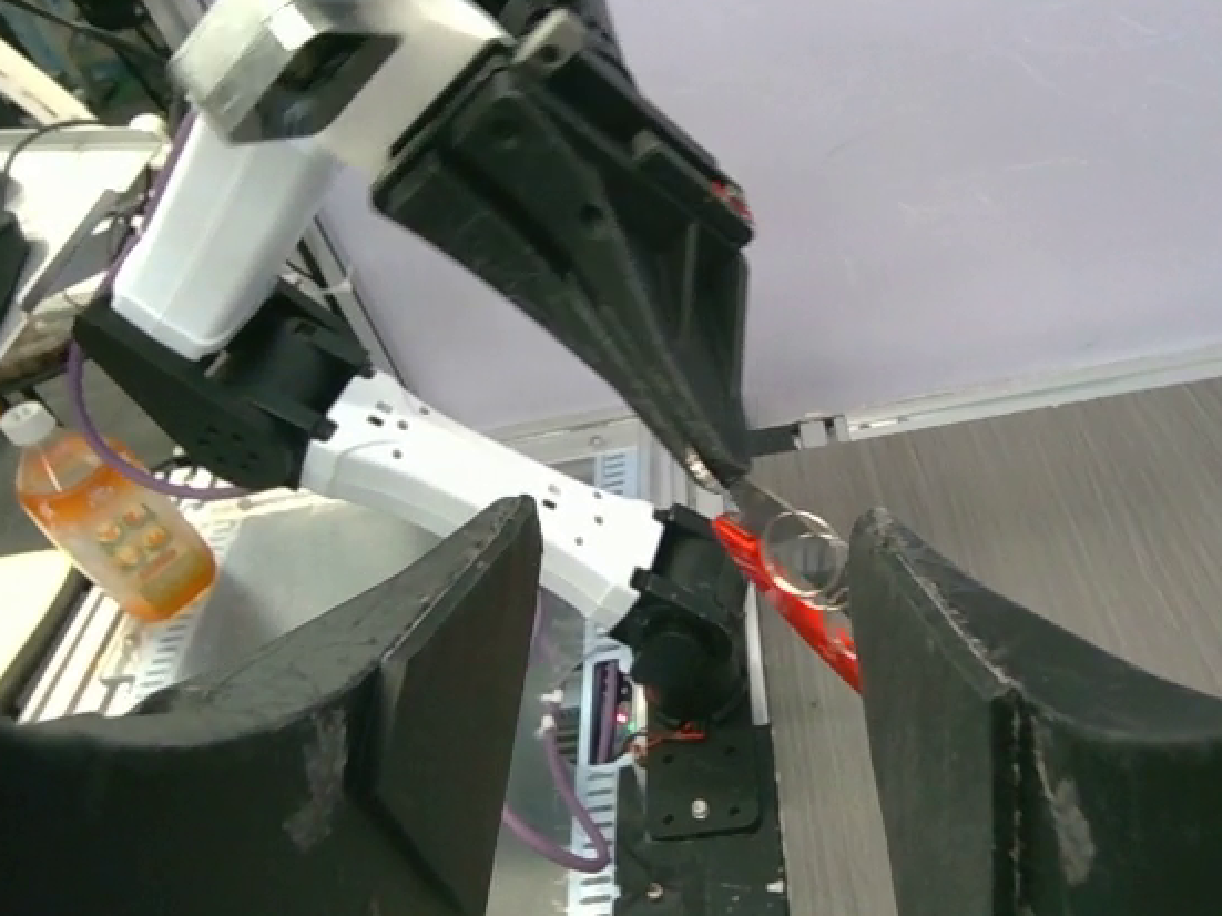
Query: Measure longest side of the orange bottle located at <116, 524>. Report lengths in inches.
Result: 7.8 inches
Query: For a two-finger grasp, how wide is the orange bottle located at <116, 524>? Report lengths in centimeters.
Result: 6.8 centimeters
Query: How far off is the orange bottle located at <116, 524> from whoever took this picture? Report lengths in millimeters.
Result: 724 millimeters
